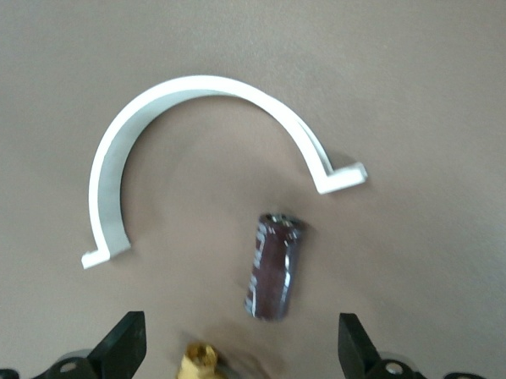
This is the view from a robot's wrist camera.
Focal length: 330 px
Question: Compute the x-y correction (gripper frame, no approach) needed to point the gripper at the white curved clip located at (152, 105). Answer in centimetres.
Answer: left by 5.8, up by 12.1

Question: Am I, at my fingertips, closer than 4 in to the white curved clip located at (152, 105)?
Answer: no

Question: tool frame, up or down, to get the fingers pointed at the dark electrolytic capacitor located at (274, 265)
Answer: up

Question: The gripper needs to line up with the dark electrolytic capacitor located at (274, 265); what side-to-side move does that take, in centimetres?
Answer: right by 1.7

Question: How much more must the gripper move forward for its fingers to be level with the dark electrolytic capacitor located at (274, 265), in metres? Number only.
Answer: 0.033

